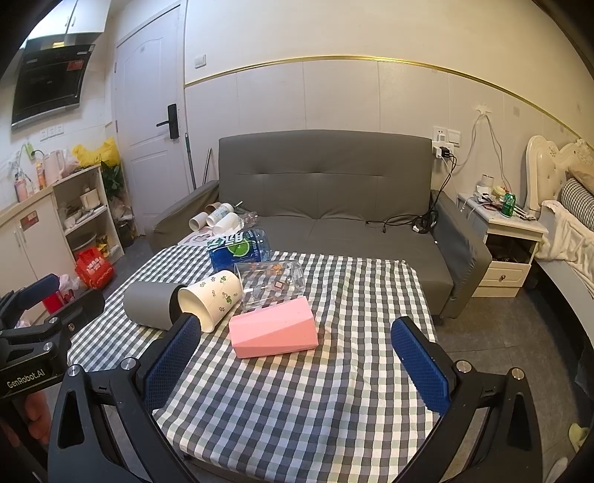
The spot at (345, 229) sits 1.032 meters from the camera.
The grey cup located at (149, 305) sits 0.261 meters from the camera.
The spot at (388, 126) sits 0.996 meters from the camera.
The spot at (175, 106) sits 1.177 meters from the camera.
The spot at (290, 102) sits 1.053 meters from the camera.
